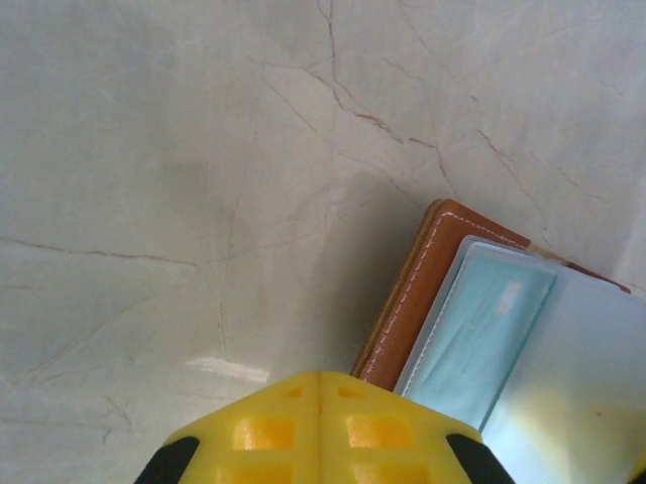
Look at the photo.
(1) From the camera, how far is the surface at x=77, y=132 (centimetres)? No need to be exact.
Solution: Its depth is about 7 cm.
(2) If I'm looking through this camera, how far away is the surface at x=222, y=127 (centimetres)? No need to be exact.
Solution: That's 8 cm.
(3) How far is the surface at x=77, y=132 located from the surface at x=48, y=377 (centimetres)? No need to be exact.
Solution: Estimated: 5 cm.
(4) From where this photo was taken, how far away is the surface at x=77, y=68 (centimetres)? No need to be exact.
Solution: The surface at x=77, y=68 sits about 7 cm away.
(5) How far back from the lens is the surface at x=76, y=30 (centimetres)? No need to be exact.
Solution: It's about 6 cm away.
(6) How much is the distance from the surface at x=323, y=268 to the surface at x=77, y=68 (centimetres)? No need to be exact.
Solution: roughly 7 cm
